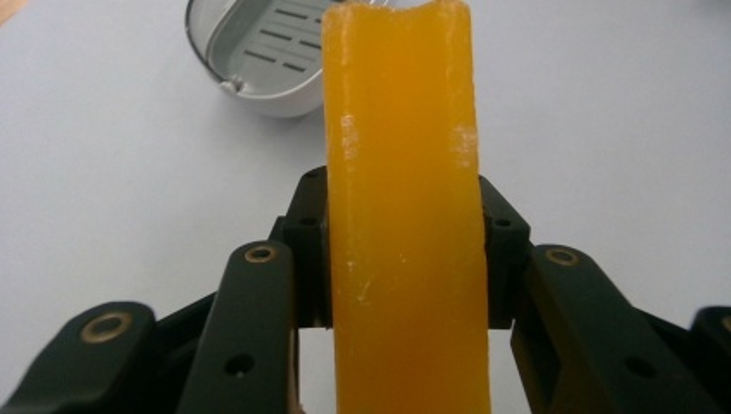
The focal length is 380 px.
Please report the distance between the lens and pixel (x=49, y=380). 2 inches
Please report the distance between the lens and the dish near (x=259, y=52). 8 inches
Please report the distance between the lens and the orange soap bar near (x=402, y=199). 3 inches
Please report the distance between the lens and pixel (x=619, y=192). 9 inches
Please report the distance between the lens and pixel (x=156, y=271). 9 inches
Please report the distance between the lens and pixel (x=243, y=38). 8 inches
